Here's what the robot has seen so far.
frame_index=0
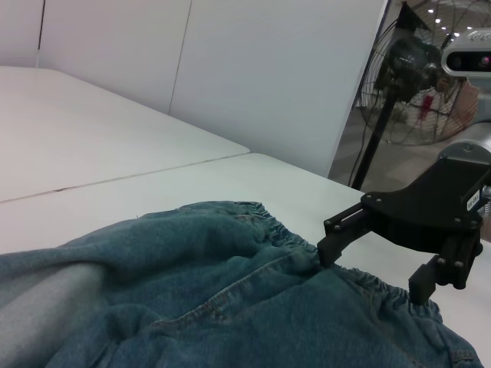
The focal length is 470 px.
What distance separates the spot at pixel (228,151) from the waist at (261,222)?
377 millimeters
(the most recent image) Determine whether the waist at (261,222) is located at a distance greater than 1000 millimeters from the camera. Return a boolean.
false
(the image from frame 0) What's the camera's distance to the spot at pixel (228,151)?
845 millimeters
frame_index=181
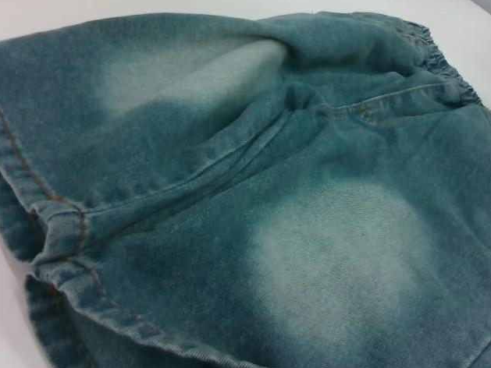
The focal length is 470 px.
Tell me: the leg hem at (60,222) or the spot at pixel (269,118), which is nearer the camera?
the leg hem at (60,222)
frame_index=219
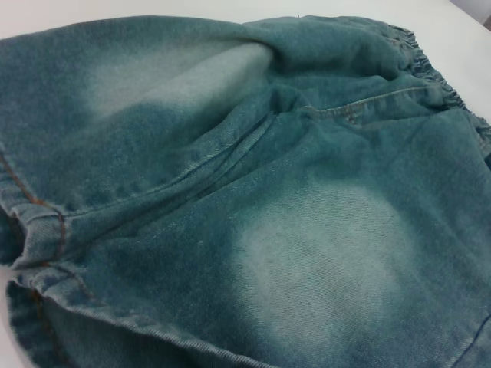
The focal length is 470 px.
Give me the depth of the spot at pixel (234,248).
269 millimeters
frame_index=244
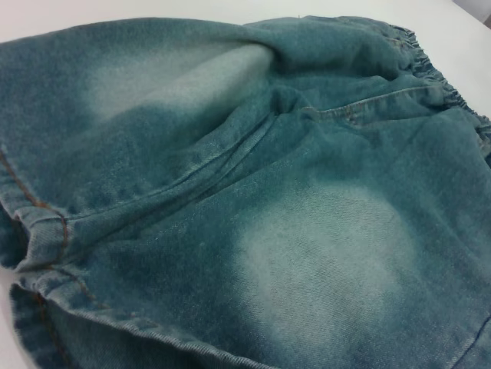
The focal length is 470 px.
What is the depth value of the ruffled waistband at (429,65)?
520 millimeters
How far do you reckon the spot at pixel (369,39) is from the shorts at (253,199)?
247 millimeters
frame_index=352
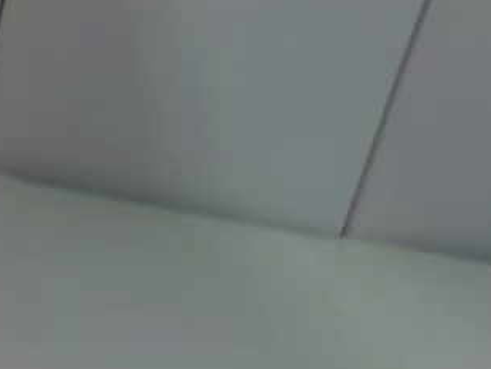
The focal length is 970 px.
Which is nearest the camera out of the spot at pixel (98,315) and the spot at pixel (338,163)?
the spot at pixel (98,315)
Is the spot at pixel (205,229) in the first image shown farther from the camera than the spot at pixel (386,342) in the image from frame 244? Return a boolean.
true
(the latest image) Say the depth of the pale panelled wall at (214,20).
845 millimeters
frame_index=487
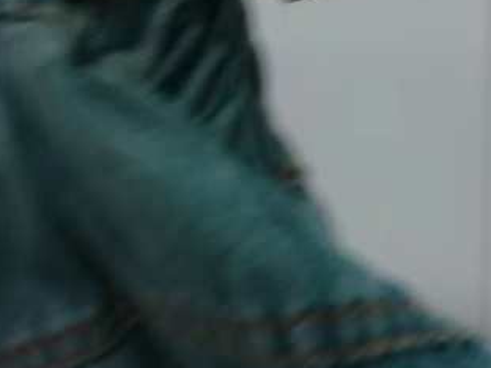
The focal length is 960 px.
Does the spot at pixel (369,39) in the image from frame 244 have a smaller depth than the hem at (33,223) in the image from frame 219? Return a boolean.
false
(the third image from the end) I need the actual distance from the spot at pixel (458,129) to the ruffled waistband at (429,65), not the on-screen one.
125 millimeters
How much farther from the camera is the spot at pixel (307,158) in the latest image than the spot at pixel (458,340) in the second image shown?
858 millimeters
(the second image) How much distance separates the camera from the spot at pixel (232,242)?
266 millimeters
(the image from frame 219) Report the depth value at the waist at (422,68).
509 millimeters
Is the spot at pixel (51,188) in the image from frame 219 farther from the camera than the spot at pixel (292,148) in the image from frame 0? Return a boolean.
false
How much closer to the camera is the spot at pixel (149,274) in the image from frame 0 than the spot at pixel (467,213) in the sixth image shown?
620 millimeters
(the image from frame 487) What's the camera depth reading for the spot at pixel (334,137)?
1111 millimeters
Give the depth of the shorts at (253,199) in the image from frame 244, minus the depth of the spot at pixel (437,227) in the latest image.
-716 millimeters
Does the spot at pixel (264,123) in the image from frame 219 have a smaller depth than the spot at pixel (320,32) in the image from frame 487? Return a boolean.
true
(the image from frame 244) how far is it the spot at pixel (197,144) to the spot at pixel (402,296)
161 millimeters
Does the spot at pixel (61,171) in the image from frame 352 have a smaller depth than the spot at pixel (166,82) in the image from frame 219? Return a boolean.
false
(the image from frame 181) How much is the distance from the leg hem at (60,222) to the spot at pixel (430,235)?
250 millimeters
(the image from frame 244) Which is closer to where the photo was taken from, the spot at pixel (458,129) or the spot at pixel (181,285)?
the spot at pixel (181,285)
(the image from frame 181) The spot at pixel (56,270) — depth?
205 millimeters
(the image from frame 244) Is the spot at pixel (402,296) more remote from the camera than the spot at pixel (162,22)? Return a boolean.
false
